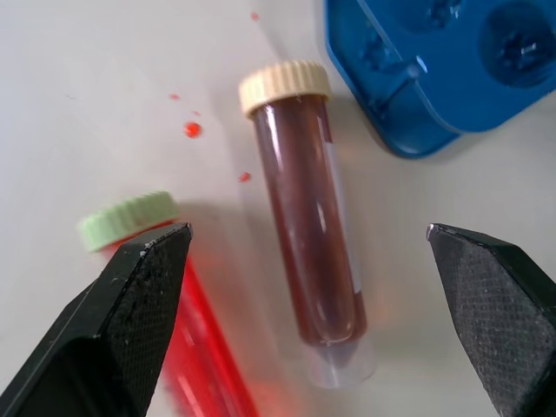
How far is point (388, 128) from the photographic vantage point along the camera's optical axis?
0.490ft

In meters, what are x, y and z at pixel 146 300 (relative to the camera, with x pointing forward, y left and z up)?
(0.070, 0.027, -0.019)

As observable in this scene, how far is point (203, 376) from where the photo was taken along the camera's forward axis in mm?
129

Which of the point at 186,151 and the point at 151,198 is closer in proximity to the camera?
the point at 151,198

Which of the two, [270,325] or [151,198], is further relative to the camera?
[270,325]

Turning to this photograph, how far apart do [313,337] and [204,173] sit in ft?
0.274

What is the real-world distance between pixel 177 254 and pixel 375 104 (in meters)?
0.106

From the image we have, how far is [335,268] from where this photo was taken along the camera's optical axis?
131 millimetres

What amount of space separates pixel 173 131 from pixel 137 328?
10.6 cm

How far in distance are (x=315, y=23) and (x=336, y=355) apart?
0.144m

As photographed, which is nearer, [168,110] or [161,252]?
[161,252]

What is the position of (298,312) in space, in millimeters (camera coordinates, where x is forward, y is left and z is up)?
(136, -8, -41)

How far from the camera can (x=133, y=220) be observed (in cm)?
12.2

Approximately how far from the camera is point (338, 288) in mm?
131

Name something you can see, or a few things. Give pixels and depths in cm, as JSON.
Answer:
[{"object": "cream cap", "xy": [286, 85], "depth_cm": 12.6}, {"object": "green cap", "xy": [130, 219], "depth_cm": 12.2}]

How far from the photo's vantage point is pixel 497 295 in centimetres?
7.0

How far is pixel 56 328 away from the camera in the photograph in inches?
2.30

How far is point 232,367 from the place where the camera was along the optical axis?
0.447 ft
